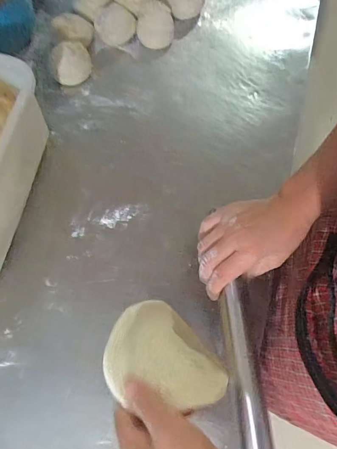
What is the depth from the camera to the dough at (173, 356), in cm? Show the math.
Edge pixels: (102, 370), (226, 370)
True size parallel to the image plane ~ 12.8 cm
Size in pixels = 226 - 102 = 124 px
Focal length ~ 330 px
Distance = focal length * true size / size in pixels = 330 * 12.8 / 124 = 34.1 cm
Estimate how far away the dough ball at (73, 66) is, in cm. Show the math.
Edge pixels: (70, 41), (70, 86)
True size parallel to the image plane ~ 7.0 cm
Size in pixels = 86 - 41 = 45 px
Distance = focal length * true size / size in pixels = 330 * 7.0 / 45 = 51.3 cm
